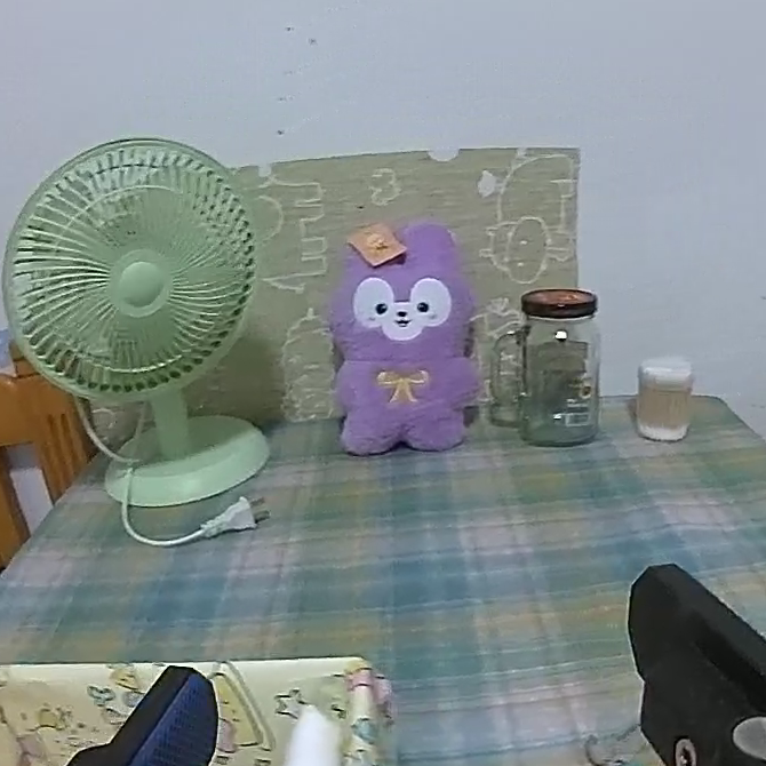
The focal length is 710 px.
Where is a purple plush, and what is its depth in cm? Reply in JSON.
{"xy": [408, 381], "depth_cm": 64.8}
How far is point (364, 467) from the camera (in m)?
0.652
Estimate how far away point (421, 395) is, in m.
0.652
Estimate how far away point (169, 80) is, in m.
0.584
